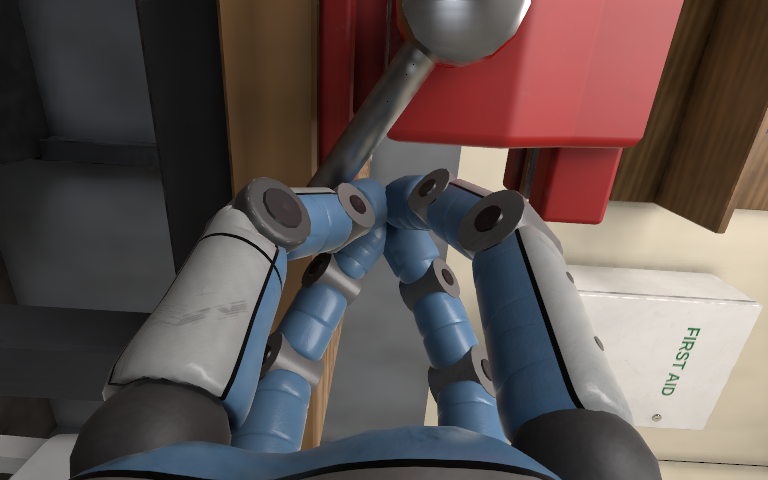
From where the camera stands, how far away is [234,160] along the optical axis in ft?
0.599

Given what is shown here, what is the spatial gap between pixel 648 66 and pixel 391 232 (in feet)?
0.347

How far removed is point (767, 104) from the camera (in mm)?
659

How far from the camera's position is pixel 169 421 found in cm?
4.3

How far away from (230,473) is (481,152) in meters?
0.912

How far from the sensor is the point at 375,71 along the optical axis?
0.189 m

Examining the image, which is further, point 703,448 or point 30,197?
point 703,448

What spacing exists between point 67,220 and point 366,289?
2.413 ft

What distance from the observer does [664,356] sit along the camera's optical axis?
91.0 centimetres

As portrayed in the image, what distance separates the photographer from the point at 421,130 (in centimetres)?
12.7

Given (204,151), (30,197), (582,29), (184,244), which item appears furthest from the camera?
(30,197)

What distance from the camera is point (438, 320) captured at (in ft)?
0.369

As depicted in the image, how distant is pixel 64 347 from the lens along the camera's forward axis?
0.819 feet

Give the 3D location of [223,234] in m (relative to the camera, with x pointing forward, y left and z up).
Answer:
(0.065, 0.026, 0.001)

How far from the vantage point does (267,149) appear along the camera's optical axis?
0.181m

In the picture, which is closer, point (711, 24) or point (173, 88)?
point (173, 88)

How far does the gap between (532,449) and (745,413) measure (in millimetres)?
1597

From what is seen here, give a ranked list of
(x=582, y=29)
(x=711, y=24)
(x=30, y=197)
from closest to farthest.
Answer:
(x=582, y=29)
(x=711, y=24)
(x=30, y=197)

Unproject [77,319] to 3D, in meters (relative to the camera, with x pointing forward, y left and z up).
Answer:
(0.274, 0.209, -0.054)

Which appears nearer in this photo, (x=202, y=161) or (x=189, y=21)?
(x=189, y=21)

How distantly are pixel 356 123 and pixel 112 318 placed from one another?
264 mm

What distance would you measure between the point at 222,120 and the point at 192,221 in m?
0.060

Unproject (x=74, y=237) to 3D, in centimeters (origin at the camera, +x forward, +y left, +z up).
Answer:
(98.0, 75.3, 0.6)
